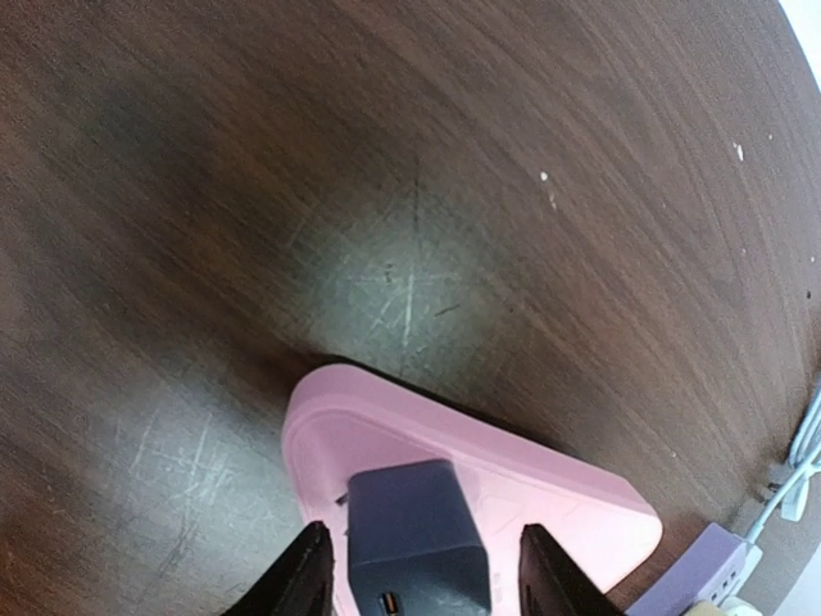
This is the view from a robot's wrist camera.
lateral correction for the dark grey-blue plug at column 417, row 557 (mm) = 2 left
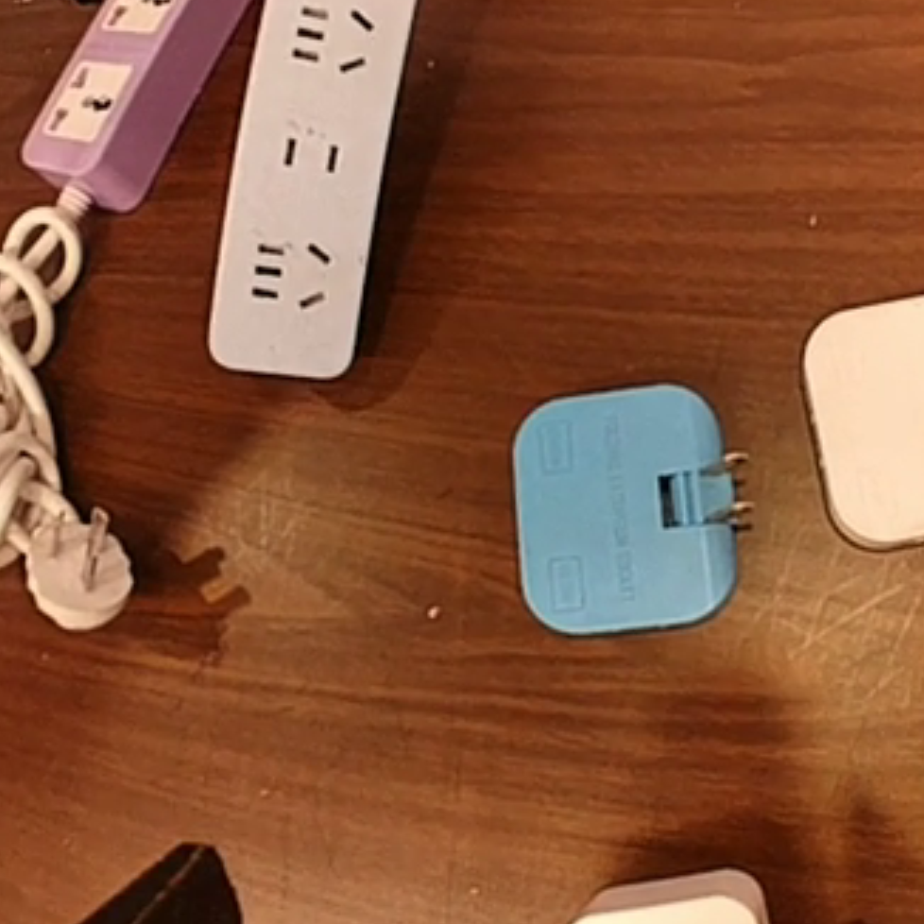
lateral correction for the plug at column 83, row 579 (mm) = 159 left
